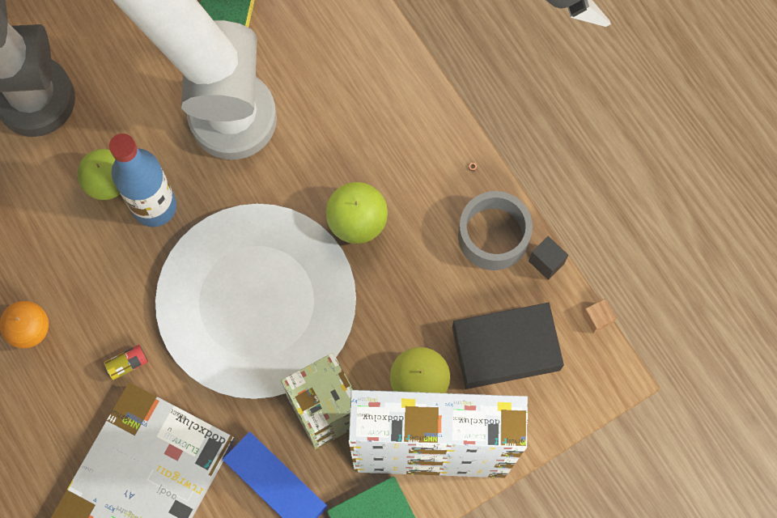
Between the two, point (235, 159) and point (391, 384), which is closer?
point (391, 384)

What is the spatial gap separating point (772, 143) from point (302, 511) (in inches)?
58.26

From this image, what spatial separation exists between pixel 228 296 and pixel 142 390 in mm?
163

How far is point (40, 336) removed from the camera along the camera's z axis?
1761mm

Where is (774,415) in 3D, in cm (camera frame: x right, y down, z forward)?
(73.0, 29.6, 263.2)

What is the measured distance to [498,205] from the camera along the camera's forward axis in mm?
1826

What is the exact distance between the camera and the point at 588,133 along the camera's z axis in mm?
2781

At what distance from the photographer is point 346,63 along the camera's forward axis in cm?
189.8

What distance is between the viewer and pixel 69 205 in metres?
1.844

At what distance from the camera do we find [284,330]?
1795 millimetres

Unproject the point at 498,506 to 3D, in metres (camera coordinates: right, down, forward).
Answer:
(0.204, 0.459, 2.587)

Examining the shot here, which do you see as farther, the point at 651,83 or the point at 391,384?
the point at 651,83

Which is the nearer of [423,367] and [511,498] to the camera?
[423,367]

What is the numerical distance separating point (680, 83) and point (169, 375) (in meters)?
1.436

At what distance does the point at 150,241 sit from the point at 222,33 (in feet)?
1.066

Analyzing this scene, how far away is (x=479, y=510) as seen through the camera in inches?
101.75

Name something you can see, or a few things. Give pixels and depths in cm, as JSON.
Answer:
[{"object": "box", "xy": [320, 399], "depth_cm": 164.5}, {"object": "plate", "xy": [254, 299], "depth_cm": 180.6}]

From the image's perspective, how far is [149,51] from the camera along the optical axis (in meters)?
1.902
